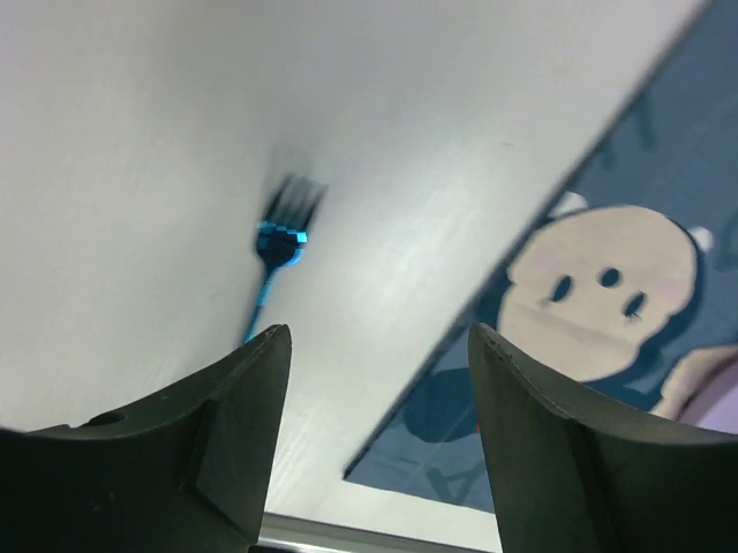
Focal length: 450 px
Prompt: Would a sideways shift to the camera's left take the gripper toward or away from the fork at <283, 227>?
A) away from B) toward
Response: B

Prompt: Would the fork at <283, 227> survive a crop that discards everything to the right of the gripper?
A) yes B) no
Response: A

